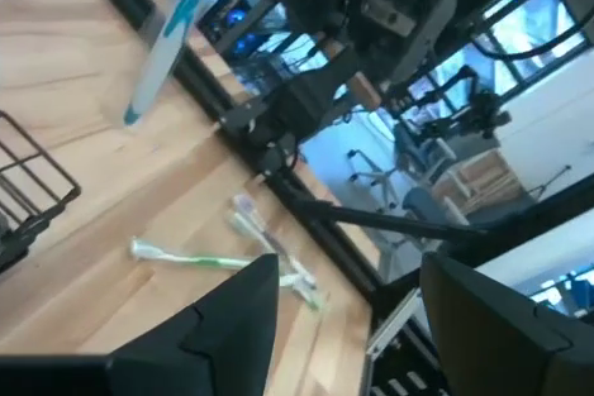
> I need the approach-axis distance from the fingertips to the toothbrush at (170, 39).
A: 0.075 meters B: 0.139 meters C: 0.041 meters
B
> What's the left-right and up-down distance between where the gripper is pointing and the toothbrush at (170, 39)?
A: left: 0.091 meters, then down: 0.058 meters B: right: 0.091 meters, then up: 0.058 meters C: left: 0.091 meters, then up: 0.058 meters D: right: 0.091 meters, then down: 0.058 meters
C
